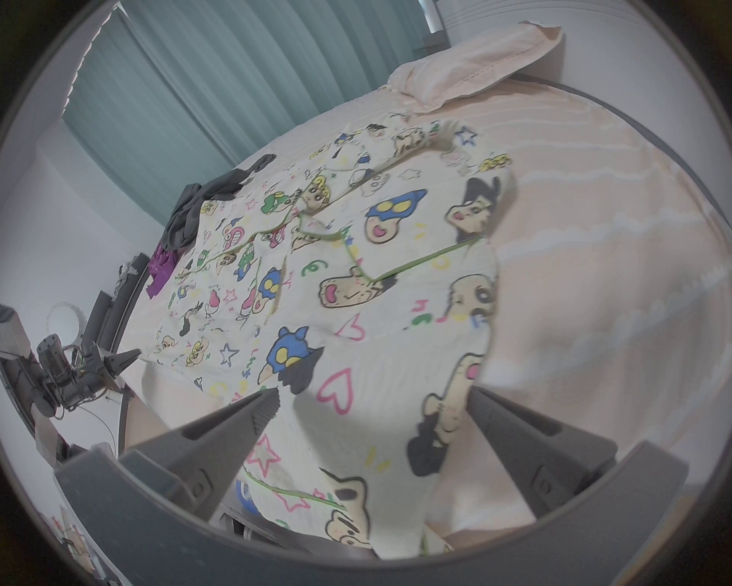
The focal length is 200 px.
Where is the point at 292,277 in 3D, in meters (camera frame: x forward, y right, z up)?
(0.172, -0.065, 0.013)

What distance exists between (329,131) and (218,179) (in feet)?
1.216

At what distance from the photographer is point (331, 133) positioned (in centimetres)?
43.3

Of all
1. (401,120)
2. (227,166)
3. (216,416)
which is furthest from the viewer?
(227,166)

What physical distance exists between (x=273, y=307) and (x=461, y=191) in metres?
0.173

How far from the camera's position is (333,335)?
11.8cm

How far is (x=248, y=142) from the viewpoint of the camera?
3.922 ft

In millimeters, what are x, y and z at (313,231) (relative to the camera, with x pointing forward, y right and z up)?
(185, -50, 59)

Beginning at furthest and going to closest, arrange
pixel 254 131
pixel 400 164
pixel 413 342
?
1. pixel 254 131
2. pixel 400 164
3. pixel 413 342

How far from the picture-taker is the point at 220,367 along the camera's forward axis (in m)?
0.159

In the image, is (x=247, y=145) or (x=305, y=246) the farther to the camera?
(x=247, y=145)

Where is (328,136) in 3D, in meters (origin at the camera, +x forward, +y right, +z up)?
(0.430, -0.097, 0.409)

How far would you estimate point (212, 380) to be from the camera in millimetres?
158

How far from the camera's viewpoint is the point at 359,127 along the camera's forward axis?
0.369 m

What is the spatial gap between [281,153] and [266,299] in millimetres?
660

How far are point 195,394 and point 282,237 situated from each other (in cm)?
20.8

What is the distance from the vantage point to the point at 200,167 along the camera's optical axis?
49.75 inches

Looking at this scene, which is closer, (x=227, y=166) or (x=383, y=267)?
(x=383, y=267)

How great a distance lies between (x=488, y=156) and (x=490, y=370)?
0.190 metres

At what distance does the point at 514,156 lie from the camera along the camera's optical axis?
158 mm

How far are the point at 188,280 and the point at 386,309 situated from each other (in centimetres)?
40.4

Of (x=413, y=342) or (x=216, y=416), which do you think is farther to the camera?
(x=413, y=342)

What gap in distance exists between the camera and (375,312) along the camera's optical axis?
0.379 feet
